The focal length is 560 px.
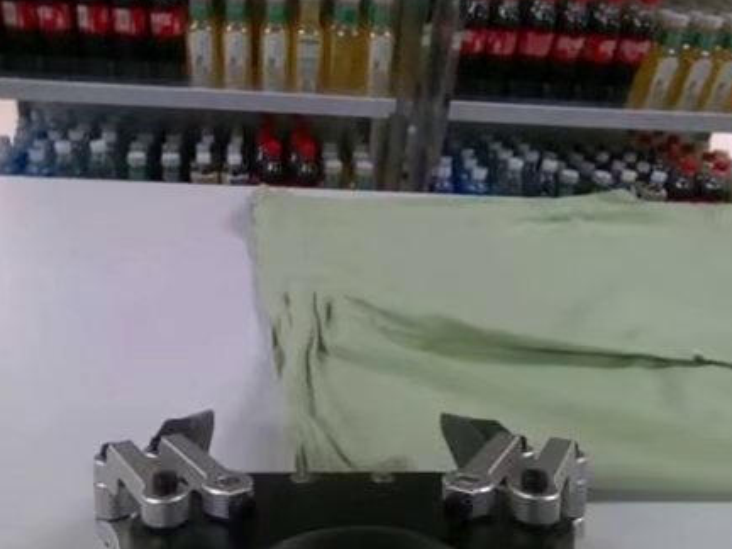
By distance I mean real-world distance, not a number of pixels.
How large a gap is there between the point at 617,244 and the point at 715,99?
106.6cm

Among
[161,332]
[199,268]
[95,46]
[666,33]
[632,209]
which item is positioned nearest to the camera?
[161,332]

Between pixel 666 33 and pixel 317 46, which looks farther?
pixel 666 33

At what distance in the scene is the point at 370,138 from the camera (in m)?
1.36

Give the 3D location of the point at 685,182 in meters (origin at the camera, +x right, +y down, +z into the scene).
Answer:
(0.737, -0.214, 1.401)

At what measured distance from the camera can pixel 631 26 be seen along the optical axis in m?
1.23

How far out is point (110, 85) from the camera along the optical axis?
1.05 metres

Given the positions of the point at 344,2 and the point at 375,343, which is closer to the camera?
the point at 375,343

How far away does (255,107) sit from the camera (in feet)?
3.72

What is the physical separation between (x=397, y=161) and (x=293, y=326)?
931 millimetres

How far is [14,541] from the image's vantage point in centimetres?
19.4

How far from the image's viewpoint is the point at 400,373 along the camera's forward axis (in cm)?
31.2

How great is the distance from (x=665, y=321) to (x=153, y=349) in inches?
13.04

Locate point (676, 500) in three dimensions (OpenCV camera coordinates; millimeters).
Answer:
(137, 101, 263)

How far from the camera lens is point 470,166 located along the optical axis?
1.34 m

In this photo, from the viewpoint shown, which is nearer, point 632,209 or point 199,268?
point 199,268

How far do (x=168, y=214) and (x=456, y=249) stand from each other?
232 mm

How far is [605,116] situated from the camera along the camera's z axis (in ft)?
4.19

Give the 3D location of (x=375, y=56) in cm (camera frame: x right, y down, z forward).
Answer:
(1.5, -44.0, 115.1)

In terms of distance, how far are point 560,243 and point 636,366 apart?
6.19 inches

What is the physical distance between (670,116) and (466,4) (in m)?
0.53

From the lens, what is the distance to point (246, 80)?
1126 mm

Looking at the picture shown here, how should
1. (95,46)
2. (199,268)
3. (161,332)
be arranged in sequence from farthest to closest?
1. (95,46)
2. (199,268)
3. (161,332)
